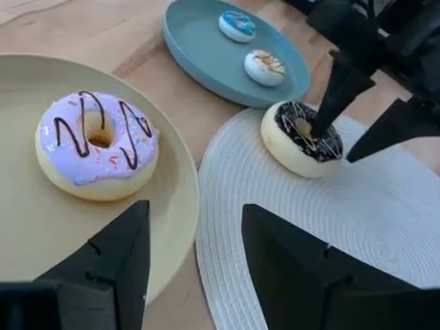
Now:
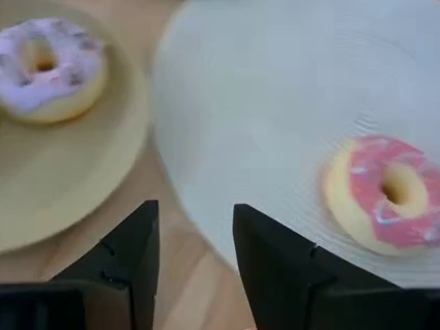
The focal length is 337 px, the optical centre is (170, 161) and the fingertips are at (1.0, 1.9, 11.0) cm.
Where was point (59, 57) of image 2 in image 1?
[117, 136]
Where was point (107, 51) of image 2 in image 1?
[159, 141]
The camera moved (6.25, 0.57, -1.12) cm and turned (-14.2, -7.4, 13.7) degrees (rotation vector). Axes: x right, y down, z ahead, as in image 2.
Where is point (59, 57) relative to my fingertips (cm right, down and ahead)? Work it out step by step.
In image 1: (117, 136)
Lens distortion: small
Corrected for the turn = (117, 136) rotated by (14.2, 7.4, -13.7) degrees = (145, 59)
Shift in x = 145 − 59 = 86 px
Pixels from centre = 145 − 170 = -25 px
Depth = (focal length × move right − pixels from centre × move ahead) / shift = (337 × 6.25 − (-25) × (-1.12)) / 86 = (2106.25 − 28) / 86 = 2078.25 / 86 = 24.2 cm
Right of the camera = (x − centre x) × depth / focal length = (59 − 170) × 24.2 / 337 = -8.0 cm
Down from the camera = (y − centre y) × depth / focal length = (57 − 161) × 24.2 / 337 = -7.5 cm
Offset = (right, down, depth) − fingertips = (-8.0, -7.5, 24.2) − (1.0, 1.9, 11.0) = (-9.0, -9.4, 13.2) cm
Between the fingers? no
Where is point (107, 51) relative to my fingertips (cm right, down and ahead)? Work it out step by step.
In image 1: (159, 141)
Lens distortion: small
Corrected for the turn = (159, 141) rotated by (14.2, 7.4, -13.7) degrees = (188, 53)
Shift in x = 188 − 107 = 81 px
Pixels from centre = 188 − 170 = 18 px
Depth = (focal length × move right − pixels from centre × move ahead) / shift = (337 × 6.25 − 18 × (-1.12)) / 81 = (2106.25 − (-20.16)) / 81 = 2126.41 / 81 = 26.3 cm
Right of the camera = (x − centre x) × depth / focal length = (107 − 170) × 26.3 / 337 = -4.9 cm
Down from the camera = (y − centre y) × depth / focal length = (51 − 161) × 26.3 / 337 = -8.6 cm
Offset = (right, down, depth) − fingertips = (-4.9, -8.6, 26.3) − (1.0, 1.9, 11.0) = (-5.9, -10.5, 15.3) cm
Between the fingers? no
